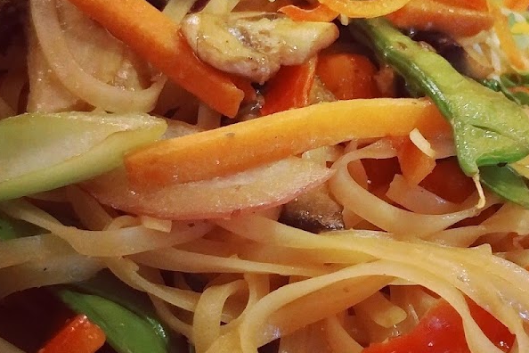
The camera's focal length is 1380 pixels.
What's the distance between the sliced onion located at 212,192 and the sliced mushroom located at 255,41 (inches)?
Roughly 1.3 in in a straight line.

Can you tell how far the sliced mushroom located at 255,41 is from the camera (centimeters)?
I'd estimate 28.2 cm.

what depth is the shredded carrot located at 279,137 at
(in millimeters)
That's 272 mm.

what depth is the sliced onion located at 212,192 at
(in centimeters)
Roughly 27.0 cm from the viewpoint.

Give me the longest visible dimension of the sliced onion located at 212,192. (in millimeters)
close to 45 mm

